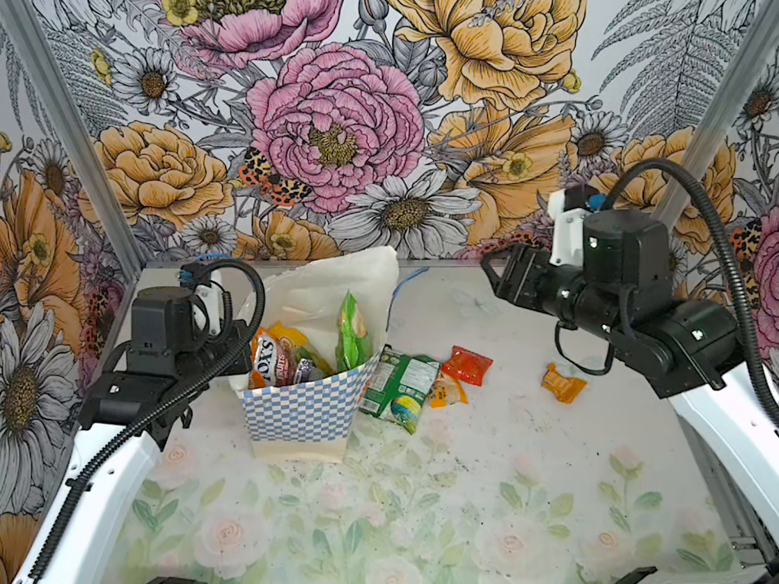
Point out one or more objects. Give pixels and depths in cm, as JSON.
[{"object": "green Lays chips bag", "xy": [352, 349], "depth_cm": 84.4}, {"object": "blue checkered paper bag", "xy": [313, 420], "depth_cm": 78.1}, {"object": "orange white snack packet", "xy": [262, 365], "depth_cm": 83.8}, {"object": "small orange snack packet", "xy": [567, 390], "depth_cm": 101.2}, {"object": "green white snack packet", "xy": [397, 387], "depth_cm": 98.6}, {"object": "small orange white candy packet", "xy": [447, 390], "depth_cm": 100.0}]
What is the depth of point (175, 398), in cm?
48.6
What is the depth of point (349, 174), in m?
1.083
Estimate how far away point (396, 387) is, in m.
0.986
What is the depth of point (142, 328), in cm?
54.0
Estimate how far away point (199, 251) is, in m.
1.235
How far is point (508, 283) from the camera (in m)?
0.588
